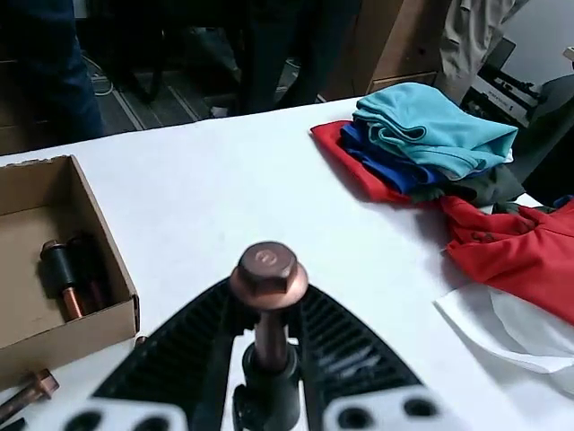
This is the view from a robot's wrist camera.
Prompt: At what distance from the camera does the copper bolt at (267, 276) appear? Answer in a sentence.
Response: The copper bolt at (267, 276) has a depth from the camera of 11.4 centimetres.

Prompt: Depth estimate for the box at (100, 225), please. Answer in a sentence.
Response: Relative to the camera, the box at (100, 225) sits at a depth of 31.5 centimetres.

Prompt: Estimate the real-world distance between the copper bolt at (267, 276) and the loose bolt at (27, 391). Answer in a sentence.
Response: The straight-line distance between the copper bolt at (267, 276) and the loose bolt at (27, 391) is 23.9 centimetres.

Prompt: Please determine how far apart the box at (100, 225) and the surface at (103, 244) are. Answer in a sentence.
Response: Going straight from the box at (100, 225) to the surface at (103, 244) covers 1.5 centimetres.

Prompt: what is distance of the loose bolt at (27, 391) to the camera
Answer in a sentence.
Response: The camera sees the loose bolt at (27, 391) at a depth of 26.1 centimetres.

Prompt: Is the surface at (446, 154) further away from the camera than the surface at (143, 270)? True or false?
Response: true

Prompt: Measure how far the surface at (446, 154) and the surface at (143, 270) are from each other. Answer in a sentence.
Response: The surface at (446, 154) and the surface at (143, 270) are 32.7 centimetres apart.

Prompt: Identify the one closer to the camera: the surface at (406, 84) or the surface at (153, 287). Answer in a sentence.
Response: Of the surface at (406, 84) and the surface at (153, 287), the lower depth value goes to the surface at (153, 287).

